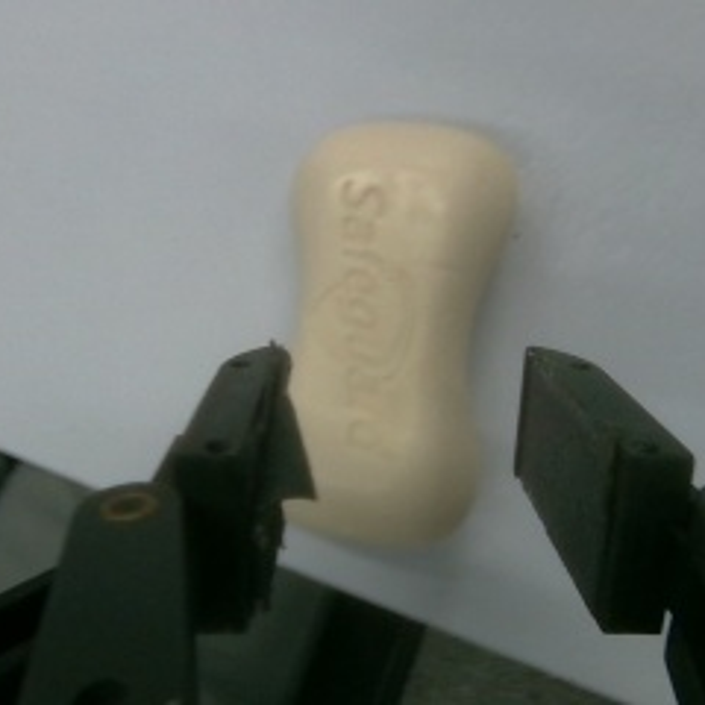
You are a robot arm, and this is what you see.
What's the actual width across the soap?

4.2 centimetres

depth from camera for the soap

14.6 centimetres

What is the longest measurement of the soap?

10.1 centimetres

